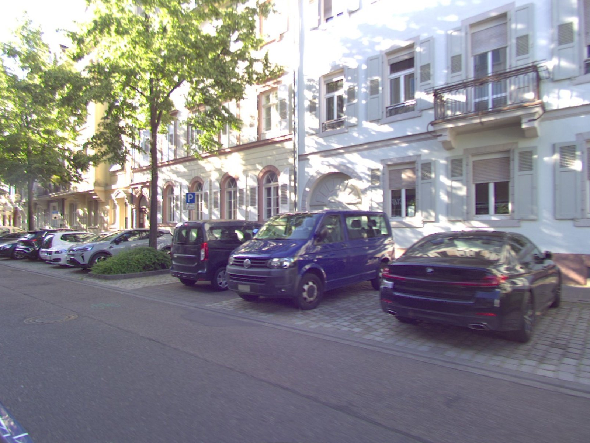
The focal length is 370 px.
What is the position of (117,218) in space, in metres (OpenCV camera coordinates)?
(-12.19, -0.19, 24.88)

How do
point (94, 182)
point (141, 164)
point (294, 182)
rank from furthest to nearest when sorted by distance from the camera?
1. point (94, 182)
2. point (141, 164)
3. point (294, 182)

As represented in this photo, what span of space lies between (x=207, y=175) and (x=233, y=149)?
8.01 feet

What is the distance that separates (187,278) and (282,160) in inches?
311

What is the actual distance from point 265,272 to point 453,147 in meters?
7.69

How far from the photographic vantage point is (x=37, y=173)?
19015mm

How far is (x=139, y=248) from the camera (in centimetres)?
1421

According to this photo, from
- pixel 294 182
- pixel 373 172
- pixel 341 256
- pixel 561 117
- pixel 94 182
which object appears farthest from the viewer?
pixel 94 182

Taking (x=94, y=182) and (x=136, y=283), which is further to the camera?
(x=94, y=182)

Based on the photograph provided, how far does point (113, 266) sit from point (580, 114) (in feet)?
45.7

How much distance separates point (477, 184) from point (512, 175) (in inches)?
37.3

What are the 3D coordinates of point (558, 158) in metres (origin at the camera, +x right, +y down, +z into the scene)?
(6.74, -1.56, 9.67)

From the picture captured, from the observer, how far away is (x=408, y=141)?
12.1 meters

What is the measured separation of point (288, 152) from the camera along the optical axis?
15.4m

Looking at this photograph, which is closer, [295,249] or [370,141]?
[295,249]

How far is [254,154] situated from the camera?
16731mm

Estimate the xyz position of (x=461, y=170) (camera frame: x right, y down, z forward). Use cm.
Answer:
(494, -149, 1111)

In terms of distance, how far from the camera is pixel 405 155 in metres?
12.2

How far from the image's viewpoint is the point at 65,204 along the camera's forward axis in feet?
103

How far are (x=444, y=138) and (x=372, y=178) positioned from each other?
2.83 metres

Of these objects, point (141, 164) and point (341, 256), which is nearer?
point (341, 256)

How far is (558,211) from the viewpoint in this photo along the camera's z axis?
9.66 m

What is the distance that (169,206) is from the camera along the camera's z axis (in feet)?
71.2
